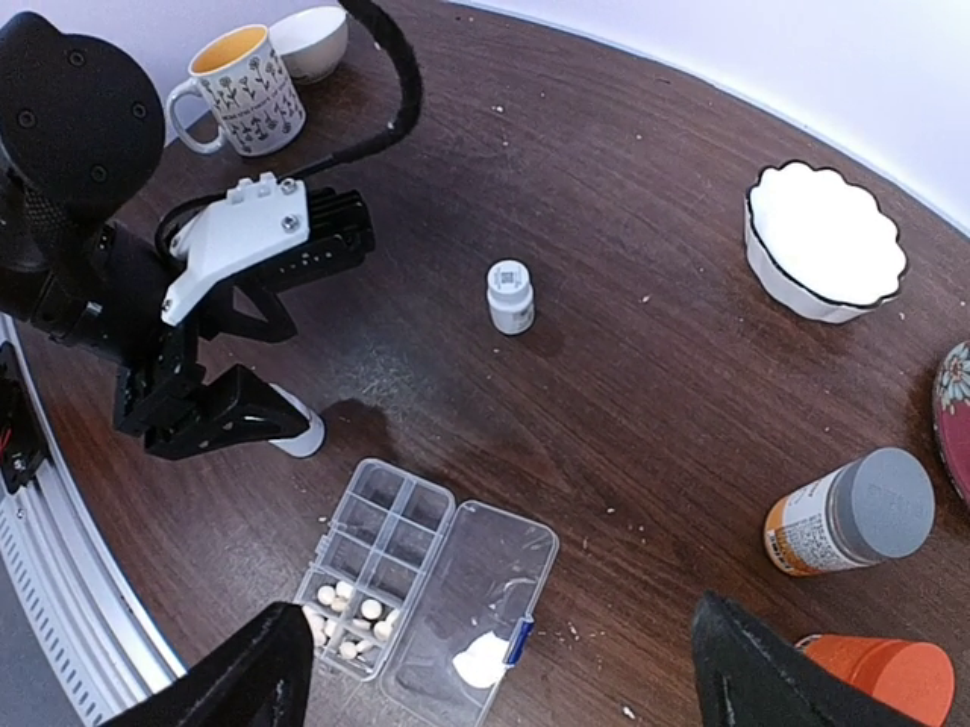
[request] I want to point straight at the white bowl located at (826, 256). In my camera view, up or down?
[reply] It has to go up to point at the white bowl located at (826, 256).
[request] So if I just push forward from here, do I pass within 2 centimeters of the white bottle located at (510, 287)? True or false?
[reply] True
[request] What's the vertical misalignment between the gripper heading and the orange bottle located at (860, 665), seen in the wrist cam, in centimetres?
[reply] Shift 10.7 centimeters down to line up.
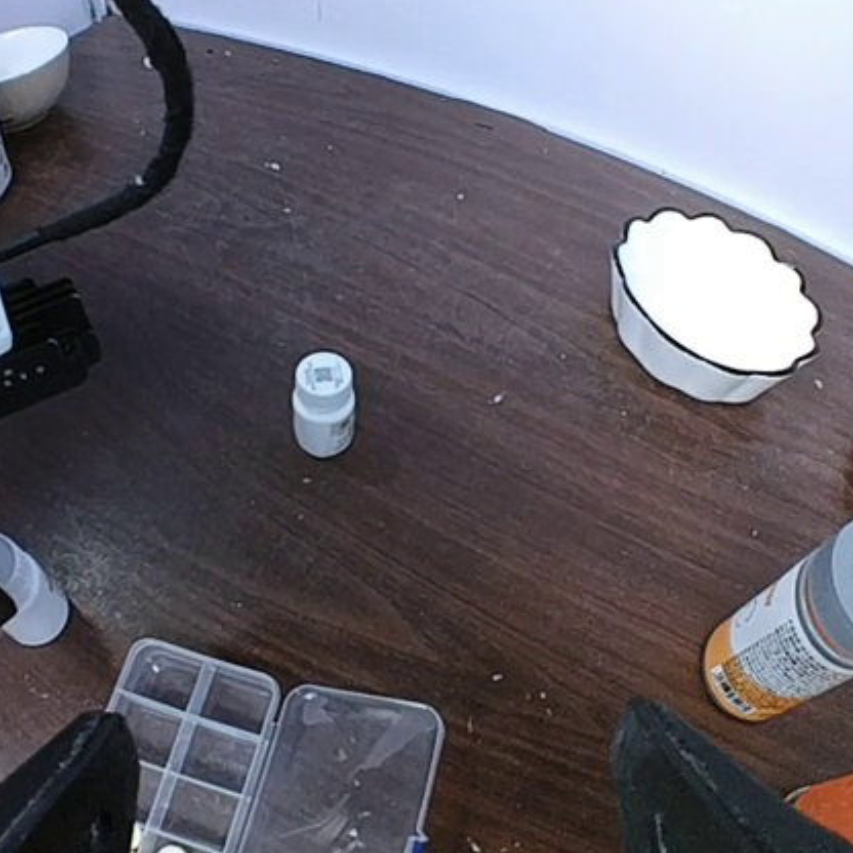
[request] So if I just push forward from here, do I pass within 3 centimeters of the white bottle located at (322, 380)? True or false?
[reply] False
